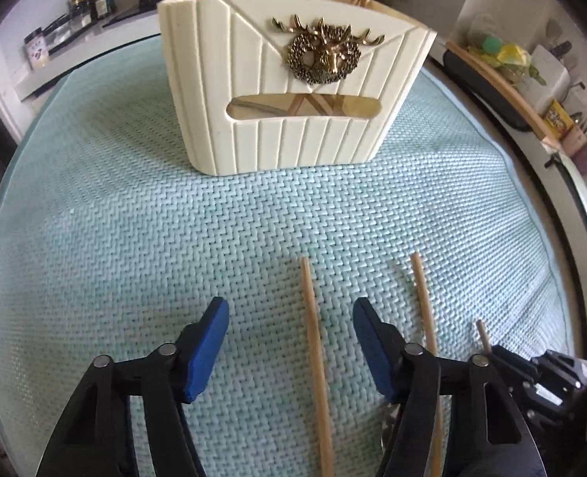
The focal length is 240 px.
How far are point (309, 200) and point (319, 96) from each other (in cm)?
7.4

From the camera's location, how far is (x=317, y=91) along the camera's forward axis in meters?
0.119

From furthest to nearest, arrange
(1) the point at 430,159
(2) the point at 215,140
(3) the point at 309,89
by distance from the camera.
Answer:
(1) the point at 430,159 → (2) the point at 215,140 → (3) the point at 309,89

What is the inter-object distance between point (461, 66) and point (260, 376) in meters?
0.639

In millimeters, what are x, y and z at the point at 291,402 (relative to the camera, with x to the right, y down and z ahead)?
(-1, 93, 115)

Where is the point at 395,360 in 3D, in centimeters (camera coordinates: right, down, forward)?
(3.6, 4.3, 7.2)

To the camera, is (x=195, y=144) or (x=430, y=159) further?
(x=430, y=159)

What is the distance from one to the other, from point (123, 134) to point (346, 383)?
11.22 inches

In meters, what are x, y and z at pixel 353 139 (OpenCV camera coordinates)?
(0.044, -0.073, 0.164)

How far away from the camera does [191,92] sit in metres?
0.105

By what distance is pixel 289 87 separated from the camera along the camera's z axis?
11.3cm

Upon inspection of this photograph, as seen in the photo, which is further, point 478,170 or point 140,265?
point 478,170

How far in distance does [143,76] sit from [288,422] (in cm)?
40.8

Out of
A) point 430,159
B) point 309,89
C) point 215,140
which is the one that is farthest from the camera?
point 430,159

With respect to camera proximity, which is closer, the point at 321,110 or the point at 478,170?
the point at 321,110

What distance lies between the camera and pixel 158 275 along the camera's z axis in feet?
0.443

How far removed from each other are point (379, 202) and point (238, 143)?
4.48 inches

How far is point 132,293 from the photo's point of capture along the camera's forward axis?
127 mm

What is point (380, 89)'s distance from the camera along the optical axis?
0.404 feet

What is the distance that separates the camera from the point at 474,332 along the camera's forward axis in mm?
144

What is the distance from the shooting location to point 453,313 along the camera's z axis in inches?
5.84

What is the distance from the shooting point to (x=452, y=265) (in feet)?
0.545

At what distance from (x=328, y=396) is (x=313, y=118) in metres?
0.168
